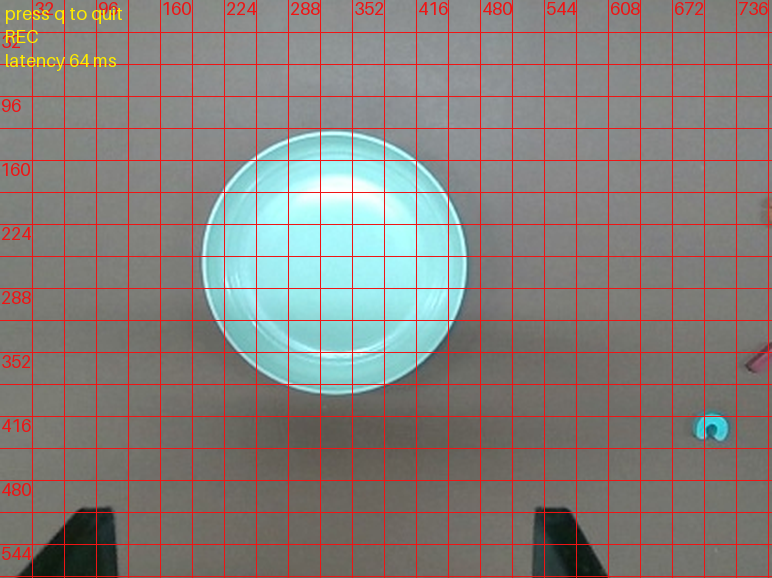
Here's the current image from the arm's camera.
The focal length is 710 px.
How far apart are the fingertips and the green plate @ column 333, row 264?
38.7 cm
